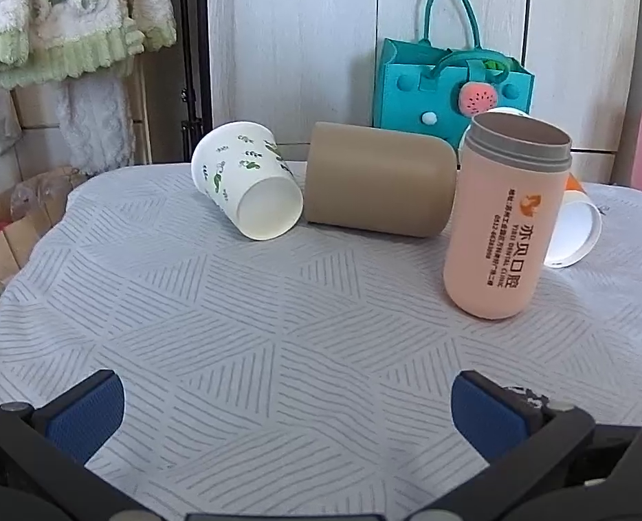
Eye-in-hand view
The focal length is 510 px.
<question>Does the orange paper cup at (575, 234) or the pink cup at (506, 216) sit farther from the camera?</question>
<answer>orange paper cup</answer>
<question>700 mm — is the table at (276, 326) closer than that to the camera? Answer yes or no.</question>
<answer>Yes</answer>
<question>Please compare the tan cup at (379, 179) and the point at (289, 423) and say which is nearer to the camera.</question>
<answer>point at (289, 423)</answer>
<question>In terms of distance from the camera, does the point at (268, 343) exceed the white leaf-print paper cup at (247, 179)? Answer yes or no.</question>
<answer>No</answer>
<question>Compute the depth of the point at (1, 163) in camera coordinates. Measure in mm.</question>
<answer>1107</answer>
